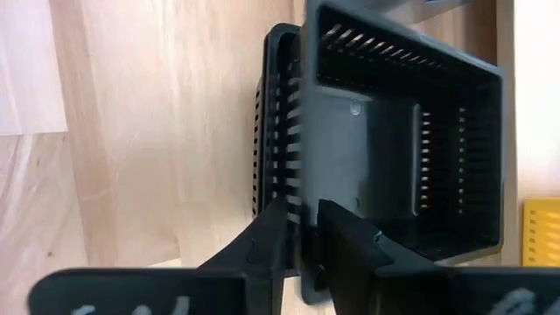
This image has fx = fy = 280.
How far past the fingertips, in the pointing direction, is the yellow basket at column 541, row 208? Tell me briefly.
0.087 m more.

Must the end effector translate rightward to align with the yellow basket at column 541, row 208?
yes

From the hand camera, give the yellow basket at column 541, row 208's vertical offset from the gripper centerline. Tell me briefly.
The yellow basket at column 541, row 208 is 0.053 m down.

